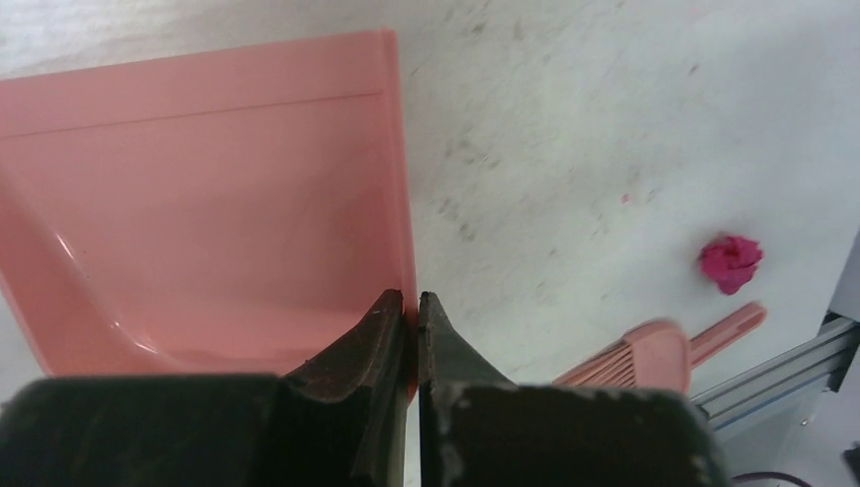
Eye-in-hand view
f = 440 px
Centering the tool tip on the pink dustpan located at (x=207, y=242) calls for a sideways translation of 81mm to the left.
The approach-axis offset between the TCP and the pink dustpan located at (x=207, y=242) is 27mm.
